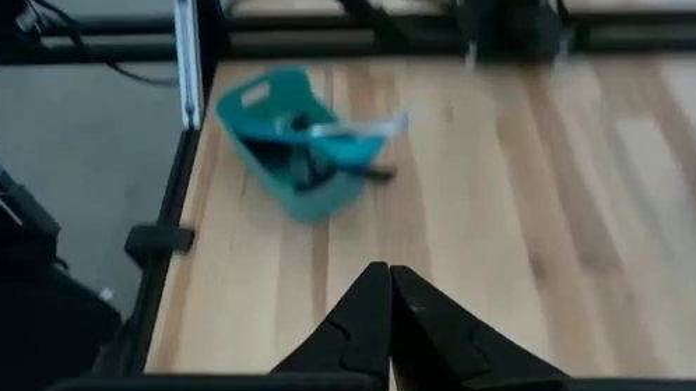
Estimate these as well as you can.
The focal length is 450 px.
Between the spot at pixel 422,189 and the spot at pixel 301,303, the lens is nearest to the spot at pixel 301,303.
A straight line from the spot at pixel 422,189 to the spot at pixel 445,187 would be 22 mm long.
The offset in depth of the spot at pixel 488,189 relative to the spot at pixel 180,309 is 69 mm.
